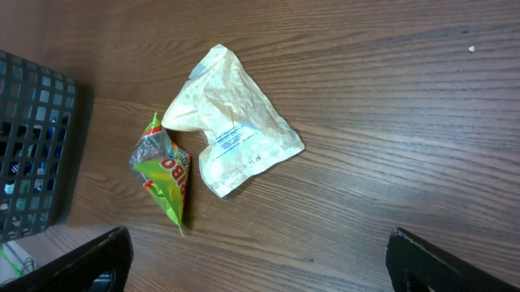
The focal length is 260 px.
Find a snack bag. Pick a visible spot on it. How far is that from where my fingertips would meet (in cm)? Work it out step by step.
Where the fingertips would meet: at (256, 241), depth ≈ 9.5 cm
Snack bag: at (159, 159), depth ≈ 39.8 cm
Forward = object depth − fingertip depth = 39.8 − 9.5 = 30.3 cm
Right of the fingertips ≈ -14.8 cm
Down from the fingertips ≈ -1.2 cm
Straight-line distance = √(forward² + right² + down²) = √(30.3² + (-14.8)² + (-1.2)²) = 33.7 cm
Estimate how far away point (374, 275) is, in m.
0.278
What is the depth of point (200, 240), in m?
0.400
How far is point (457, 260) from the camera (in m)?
0.068
